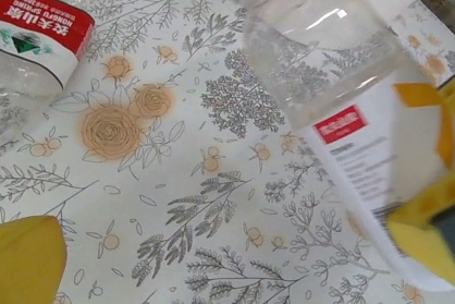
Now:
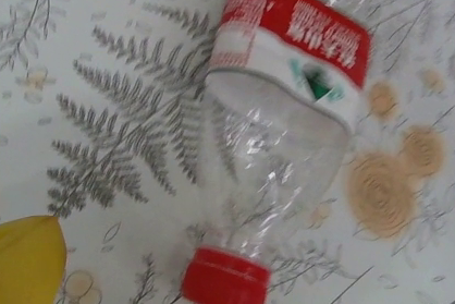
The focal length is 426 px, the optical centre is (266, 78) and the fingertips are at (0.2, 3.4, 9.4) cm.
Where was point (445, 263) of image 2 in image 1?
[168, 175]
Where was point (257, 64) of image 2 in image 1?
out of view
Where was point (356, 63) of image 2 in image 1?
[69, 34]
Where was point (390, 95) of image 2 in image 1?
[126, 64]
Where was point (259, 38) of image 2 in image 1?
out of view
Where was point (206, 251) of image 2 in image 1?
out of view
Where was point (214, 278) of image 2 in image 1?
out of view
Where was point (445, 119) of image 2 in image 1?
[177, 78]
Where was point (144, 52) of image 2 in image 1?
out of view
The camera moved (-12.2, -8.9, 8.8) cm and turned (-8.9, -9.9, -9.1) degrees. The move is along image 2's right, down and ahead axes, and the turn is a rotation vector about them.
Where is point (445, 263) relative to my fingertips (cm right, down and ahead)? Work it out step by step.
Same point in image 1: (168, 175)
Lens distortion: small
With the camera's turn undone = (168, 175) rotated by (8.9, 9.9, 9.1) degrees = (236, 96)
Shift in x = 236 - 445 = -209 px
Pixels from centre = 236 - 266 = -30 px
Depth = (focal length * move right - pixels from centre * move ahead) / shift = (426 * (-12.2) - (-30) * 8.8) / (-209) = (-5197.2 - (-264)) / (-209) = -4933.2 / (-209) = 23.6 cm
Right of the camera: about 10.1 cm
Down from the camera: about 10.4 cm
From the fingertips = (right, down, depth) - fingertips = (10.1, 10.4, 23.6) - (0.2, 3.4, 9.4) = (9.9, 7.0, 14.2) cm
Between the fingers? no
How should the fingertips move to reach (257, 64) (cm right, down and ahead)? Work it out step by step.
Same point in image 1: out of view, so can't triangulate
Depth: about 18.3 cm
Right of the camera = (x - centre x) * depth / focal length = (257 - 266) * 18.3 / 426 = -0.4 cm
Down from the camera = (y - centre y) * depth / focal length = (64 - 78) * 18.3 / 426 = -0.6 cm
From the fingertips = (right, down, depth) - fingertips = (-0.4, -0.6, 18.3) - (0.2, 3.4, 9.4) = (-0.6, -4.0, 8.9) cm
Between the fingers? no
